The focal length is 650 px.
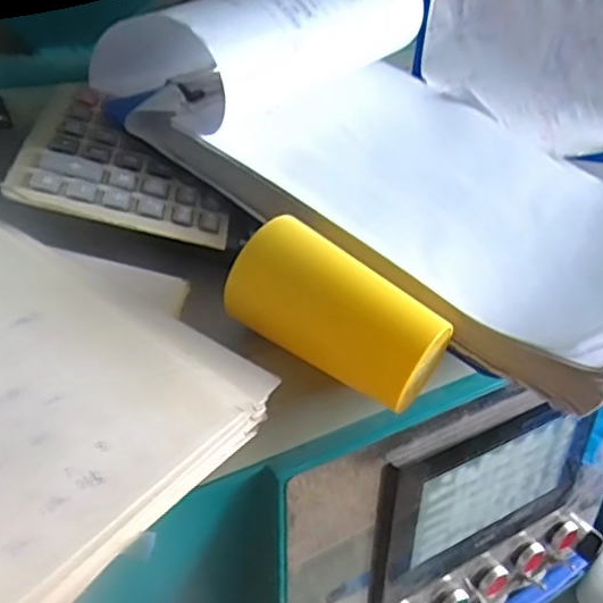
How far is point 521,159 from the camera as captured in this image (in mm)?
481

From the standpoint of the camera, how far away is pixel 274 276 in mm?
323

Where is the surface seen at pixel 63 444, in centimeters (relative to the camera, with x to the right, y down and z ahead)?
(-9.4, 5.7, 25.7)

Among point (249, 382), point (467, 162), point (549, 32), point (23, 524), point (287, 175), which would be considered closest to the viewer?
point (23, 524)

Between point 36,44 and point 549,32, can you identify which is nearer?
point 549,32

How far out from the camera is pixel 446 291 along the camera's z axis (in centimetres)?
34.5

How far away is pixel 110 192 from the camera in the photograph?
1.259 feet

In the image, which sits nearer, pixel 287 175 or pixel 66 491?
pixel 66 491

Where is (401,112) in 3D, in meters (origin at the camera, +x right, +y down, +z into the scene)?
(0.074, -0.139, 0.482)

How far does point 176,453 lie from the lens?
26.2cm

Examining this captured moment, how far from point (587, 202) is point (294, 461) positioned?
0.270 meters

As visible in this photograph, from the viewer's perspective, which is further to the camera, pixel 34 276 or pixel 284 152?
pixel 284 152

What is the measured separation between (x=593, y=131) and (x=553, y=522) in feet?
1.143

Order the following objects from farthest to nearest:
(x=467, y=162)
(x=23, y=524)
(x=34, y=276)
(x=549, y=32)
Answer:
(x=549, y=32) > (x=467, y=162) > (x=34, y=276) > (x=23, y=524)

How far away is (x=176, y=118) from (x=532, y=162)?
258mm

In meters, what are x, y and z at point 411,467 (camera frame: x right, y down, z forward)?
(0.067, 0.101, 0.386)

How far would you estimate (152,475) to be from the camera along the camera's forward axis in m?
0.253

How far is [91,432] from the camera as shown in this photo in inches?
10.38

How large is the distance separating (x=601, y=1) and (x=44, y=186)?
0.459m

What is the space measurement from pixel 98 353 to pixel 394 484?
195 mm

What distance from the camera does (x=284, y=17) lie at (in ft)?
1.339

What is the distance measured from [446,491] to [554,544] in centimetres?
21.6

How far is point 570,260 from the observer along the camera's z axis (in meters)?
0.378
